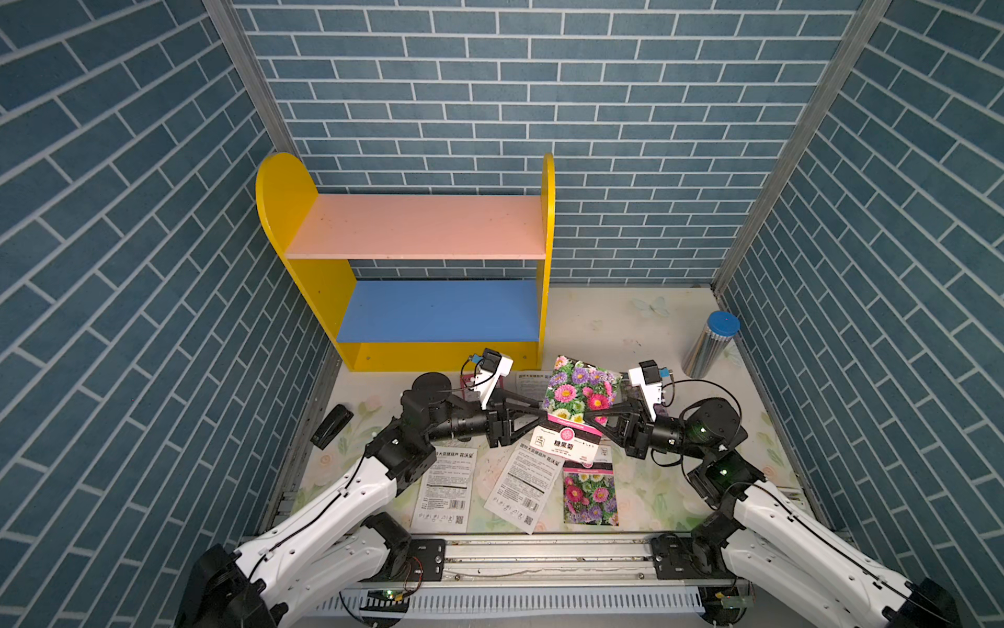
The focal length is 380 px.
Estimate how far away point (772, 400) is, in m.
1.028
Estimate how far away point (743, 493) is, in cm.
55.3
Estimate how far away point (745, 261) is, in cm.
114.8
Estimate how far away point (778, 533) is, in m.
0.514
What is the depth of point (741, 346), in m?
1.158
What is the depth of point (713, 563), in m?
0.662
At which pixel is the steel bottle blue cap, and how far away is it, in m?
(712, 339), 0.901 m
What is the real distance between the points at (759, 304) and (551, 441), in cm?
78.4
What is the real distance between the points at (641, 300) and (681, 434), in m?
0.647
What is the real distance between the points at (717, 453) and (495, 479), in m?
0.476
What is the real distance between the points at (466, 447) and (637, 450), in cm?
44.2
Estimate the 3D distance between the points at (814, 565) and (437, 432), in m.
0.528
